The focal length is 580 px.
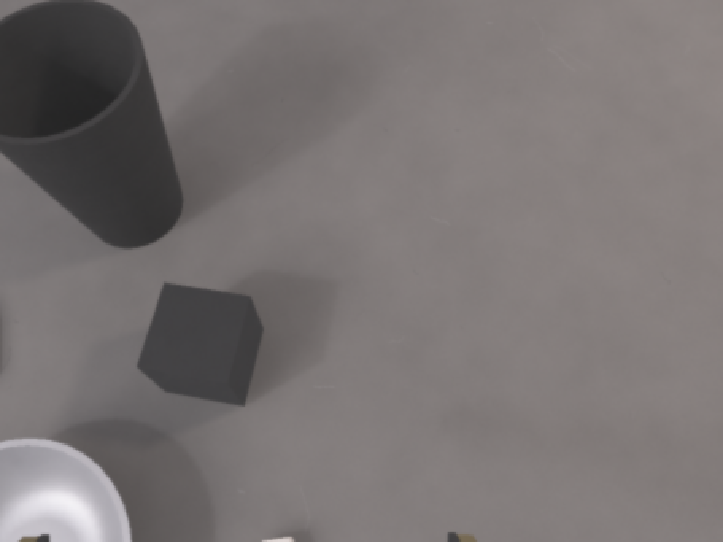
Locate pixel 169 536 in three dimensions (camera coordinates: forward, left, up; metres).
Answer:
(0.250, 0.088, -0.122)

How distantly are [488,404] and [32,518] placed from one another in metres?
0.222

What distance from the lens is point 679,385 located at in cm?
28.8

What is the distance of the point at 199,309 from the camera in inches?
10.10

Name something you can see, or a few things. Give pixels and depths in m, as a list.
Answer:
- cube (202,344): 0.249 m
- cup (62,89): 0.285 m

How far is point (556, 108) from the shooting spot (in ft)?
1.193

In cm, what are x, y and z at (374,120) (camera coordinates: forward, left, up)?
(36.0, -0.6, 9.0)

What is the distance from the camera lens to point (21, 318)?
0.977ft

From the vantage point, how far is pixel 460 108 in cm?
36.4

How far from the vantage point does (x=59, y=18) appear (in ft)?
0.851

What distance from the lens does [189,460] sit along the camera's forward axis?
10.47 inches

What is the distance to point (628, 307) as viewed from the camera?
1.003ft

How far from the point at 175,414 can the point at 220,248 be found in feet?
0.311
